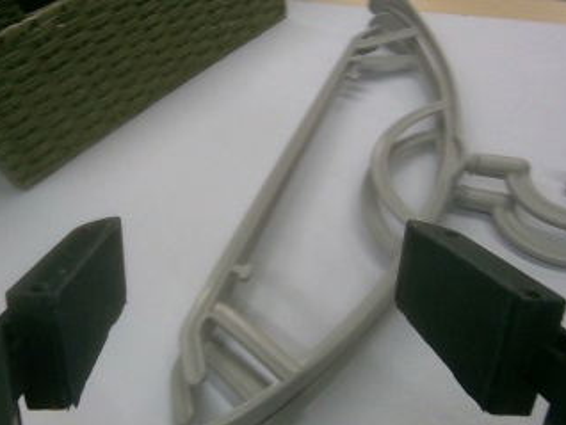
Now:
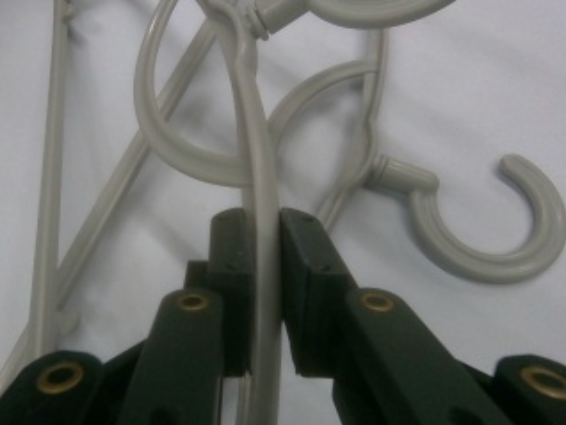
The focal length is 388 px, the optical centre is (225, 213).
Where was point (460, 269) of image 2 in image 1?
[551, 260]
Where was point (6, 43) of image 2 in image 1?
[163, 148]
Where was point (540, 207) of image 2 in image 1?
out of view
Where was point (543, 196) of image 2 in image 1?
out of view
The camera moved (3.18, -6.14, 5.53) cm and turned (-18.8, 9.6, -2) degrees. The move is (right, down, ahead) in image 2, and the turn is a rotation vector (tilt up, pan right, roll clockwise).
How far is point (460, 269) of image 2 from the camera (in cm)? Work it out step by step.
Match in image 1: (551, 260)
Lens distortion: small
With the camera's turn undone = (551, 260) rotated by (18.8, -9.6, 2) degrees = (456, 142)
Parallax in y = 142 - 269 = -127 px
Pixels from centre = 142 - 213 = -71 px
Depth = (focal length * move down - pixels from centre * move ahead) / parallax = (388 * (-6.14) - (-71) * 5.53) / (-127) = (-2382.32 - (-392.63)) / (-127) = -1989.69 / (-127) = 15.7 cm
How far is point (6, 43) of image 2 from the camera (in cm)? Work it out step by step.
Match in image 1: (163, 148)
Lens distortion: small
With the camera's turn undone = (163, 148) rotated by (18.8, -9.6, 2) degrees = (86, -7)
Parallax in x = 86 - 6 = 80 px
Pixels from centre = 86 - 225 = -139 px
Depth = (focal length * move right - pixels from centre * move ahead) / parallax = (388 * 3.18 - (-139) * 5.53) / 80 = (1233.84 - (-768.67)) / 80 = 2002.51 / 80 = 25.0 cm
